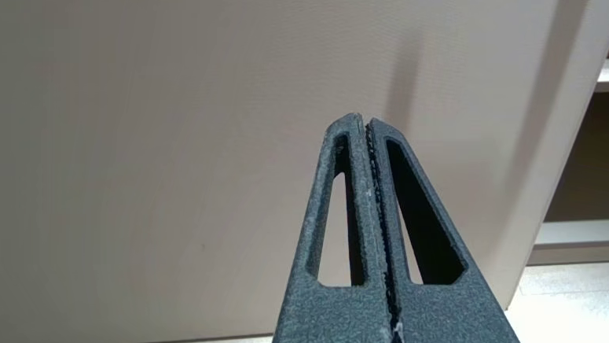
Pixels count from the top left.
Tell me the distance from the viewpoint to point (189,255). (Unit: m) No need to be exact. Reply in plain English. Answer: The camera is 0.74 m from point (189,255).
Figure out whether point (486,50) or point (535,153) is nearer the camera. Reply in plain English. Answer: It looks like point (486,50) is nearer.
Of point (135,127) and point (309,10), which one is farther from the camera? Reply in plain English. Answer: Point (135,127), by depth.
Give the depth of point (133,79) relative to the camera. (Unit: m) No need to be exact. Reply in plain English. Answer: Close to 0.54 m.
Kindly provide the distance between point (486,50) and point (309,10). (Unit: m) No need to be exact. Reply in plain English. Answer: Estimated: 0.20 m.
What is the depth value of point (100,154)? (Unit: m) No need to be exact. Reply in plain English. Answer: Roughly 0.61 m from the viewpoint.
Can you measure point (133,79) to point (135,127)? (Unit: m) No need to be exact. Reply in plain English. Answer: The distance is about 0.06 m.
